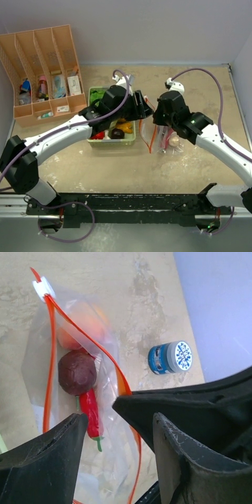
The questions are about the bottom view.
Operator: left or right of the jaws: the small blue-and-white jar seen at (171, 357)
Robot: Right
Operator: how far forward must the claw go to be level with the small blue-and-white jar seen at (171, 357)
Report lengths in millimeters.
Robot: 246 mm
